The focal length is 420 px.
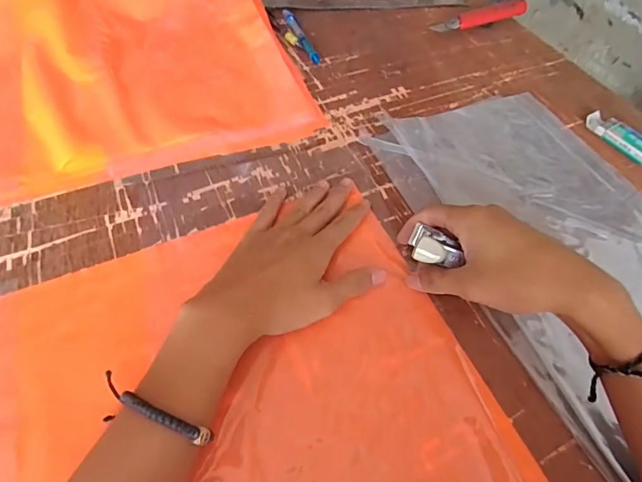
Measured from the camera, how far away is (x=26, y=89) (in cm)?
46.2

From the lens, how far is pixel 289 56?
0.520m

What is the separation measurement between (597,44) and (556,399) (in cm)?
93.9

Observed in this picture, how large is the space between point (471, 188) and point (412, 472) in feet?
0.839

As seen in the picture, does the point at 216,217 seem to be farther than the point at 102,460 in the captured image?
Yes

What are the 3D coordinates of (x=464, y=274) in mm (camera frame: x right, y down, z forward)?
(102, 23, 291)

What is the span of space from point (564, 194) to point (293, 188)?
0.267 meters

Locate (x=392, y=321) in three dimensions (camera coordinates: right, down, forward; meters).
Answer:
(0.056, 0.062, 0.322)

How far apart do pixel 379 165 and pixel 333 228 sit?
0.344 feet

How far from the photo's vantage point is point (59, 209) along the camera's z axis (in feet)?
1.251

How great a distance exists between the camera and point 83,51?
0.490 m

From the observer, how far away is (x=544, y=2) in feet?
3.291

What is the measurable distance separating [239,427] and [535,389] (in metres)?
0.211

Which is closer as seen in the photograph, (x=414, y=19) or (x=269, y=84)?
(x=269, y=84)

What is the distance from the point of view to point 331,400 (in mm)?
291

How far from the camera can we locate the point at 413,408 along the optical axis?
28.8 cm

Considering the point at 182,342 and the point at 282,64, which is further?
the point at 282,64

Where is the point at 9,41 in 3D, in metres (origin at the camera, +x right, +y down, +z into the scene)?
(-0.368, -0.236, 0.498)

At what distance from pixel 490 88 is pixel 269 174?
30.0 cm

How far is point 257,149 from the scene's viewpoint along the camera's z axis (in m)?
0.432

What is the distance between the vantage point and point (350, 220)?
14.38 inches

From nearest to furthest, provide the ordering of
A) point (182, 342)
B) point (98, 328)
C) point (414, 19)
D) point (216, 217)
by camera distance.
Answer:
point (182, 342), point (98, 328), point (216, 217), point (414, 19)

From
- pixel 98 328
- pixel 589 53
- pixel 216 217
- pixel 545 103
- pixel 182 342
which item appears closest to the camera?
pixel 182 342
